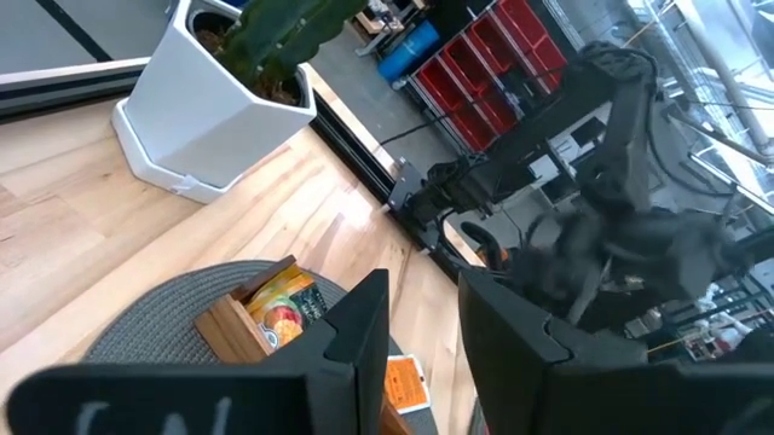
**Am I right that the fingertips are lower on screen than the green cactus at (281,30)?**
yes

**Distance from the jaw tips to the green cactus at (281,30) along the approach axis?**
23.6 cm

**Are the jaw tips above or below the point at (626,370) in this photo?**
above

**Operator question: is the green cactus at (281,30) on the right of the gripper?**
no

